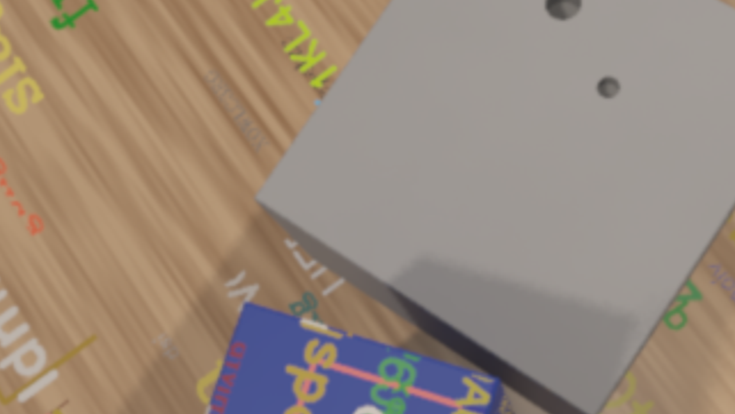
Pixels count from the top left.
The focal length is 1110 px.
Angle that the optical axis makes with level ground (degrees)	72
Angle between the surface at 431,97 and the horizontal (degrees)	0
